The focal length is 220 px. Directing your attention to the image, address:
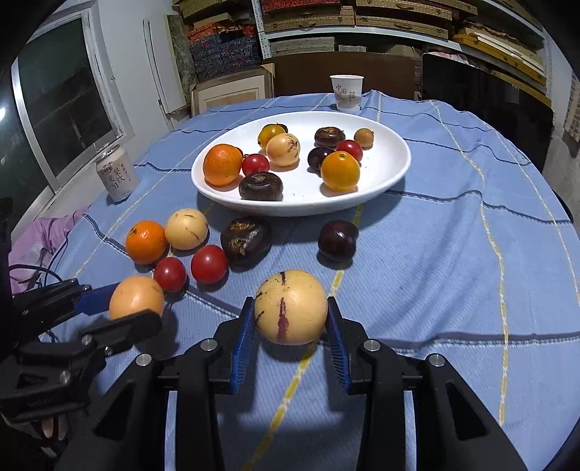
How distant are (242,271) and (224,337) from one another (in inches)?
3.62

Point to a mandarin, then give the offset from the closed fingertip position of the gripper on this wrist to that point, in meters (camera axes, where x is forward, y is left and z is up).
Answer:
(145,241), offset (0.042, 0.133, 0.041)

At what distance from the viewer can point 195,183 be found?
20.1cm

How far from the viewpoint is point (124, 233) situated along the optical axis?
23.5 cm

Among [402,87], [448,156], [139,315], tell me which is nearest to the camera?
[139,315]

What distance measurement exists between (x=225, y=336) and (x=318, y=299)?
48 millimetres

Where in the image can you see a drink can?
(117, 175)

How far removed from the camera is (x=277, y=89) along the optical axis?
3.672 feet

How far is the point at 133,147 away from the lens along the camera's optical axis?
40.71 inches

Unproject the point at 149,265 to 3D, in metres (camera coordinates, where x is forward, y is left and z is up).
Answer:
(0.192, 0.143, -0.018)

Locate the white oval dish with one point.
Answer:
(394, 170)

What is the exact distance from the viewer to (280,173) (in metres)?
0.245

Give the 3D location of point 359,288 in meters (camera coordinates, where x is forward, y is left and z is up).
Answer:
(0.150, -0.047, -0.029)

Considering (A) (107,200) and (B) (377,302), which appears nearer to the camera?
(B) (377,302)

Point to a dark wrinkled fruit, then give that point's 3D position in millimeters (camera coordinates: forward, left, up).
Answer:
(245, 240), at (166, 35, 5)

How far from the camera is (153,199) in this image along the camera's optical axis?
0.275 m

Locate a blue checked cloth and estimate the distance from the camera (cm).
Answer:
[453, 254], 14.8 cm

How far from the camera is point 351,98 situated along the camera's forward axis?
385mm

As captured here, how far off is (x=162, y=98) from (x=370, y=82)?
4.349 ft

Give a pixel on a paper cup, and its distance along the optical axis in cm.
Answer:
(346, 91), 37.5 cm

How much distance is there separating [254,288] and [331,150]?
16.1 centimetres

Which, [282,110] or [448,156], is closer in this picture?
[448,156]

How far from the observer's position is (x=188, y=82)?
1190 millimetres
